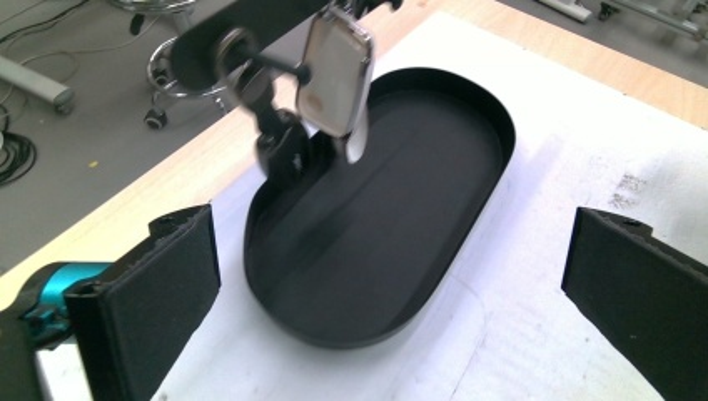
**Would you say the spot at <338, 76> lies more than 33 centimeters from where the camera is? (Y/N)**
N.

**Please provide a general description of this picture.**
A black oval tray rests on a white-covered wooden table, with a dark bar and some metallic and black items hanging over one end of it and dark gripper jaws at the left and right edges.

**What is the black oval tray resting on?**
The black oval tray is on the white surface of the table.

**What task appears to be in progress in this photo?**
Handling items over a tray.

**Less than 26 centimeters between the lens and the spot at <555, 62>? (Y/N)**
N.

